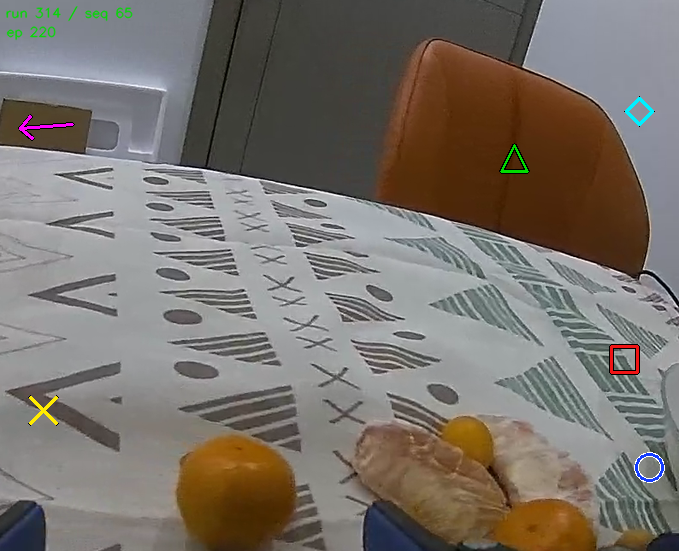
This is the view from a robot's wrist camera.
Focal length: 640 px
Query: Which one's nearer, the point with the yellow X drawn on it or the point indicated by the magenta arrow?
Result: The point with the yellow X drawn on it.
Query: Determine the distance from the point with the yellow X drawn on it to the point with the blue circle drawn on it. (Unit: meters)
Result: ~0.311 m.
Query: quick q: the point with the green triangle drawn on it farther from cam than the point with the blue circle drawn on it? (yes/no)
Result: Yes.
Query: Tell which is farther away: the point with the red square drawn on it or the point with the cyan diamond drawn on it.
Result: The point with the cyan diamond drawn on it.
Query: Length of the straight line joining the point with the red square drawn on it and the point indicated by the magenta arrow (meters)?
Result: ~1.514 m.
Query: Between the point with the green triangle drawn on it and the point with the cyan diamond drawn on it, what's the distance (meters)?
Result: ~0.673 m.
